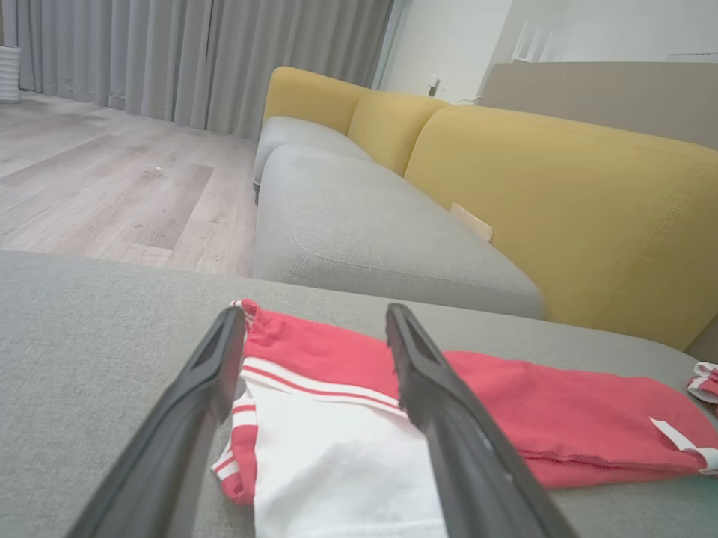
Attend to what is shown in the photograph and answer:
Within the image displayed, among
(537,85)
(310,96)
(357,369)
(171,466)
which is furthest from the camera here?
(310,96)

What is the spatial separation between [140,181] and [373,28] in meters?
2.734

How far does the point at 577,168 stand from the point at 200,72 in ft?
10.916

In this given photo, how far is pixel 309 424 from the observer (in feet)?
0.689

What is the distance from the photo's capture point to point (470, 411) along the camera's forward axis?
0.072 metres

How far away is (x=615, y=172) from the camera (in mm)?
779

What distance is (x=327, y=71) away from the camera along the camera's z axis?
3419mm

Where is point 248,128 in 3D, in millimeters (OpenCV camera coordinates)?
(-1061, -1358, 3453)

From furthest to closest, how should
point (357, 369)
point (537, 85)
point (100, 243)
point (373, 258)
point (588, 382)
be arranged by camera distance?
point (537, 85) → point (100, 243) → point (373, 258) → point (588, 382) → point (357, 369)

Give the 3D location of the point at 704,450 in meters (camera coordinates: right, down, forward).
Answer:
(0.272, 0.143, 0.299)

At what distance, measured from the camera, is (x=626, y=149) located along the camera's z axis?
79.3 cm

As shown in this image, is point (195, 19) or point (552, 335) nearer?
point (552, 335)

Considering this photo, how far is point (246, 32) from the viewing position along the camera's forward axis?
311.4 centimetres

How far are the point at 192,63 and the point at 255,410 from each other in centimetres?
372.6

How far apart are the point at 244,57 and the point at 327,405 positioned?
12.137ft

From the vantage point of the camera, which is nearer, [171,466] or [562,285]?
[171,466]

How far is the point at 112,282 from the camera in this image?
0.326 meters

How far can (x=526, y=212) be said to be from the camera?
962mm

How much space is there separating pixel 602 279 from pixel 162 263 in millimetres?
1115

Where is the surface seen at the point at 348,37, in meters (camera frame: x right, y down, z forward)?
(-0.096, -2.086, 3.352)

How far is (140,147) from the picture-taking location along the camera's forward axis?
2.155 metres

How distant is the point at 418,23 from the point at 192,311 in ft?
10.057
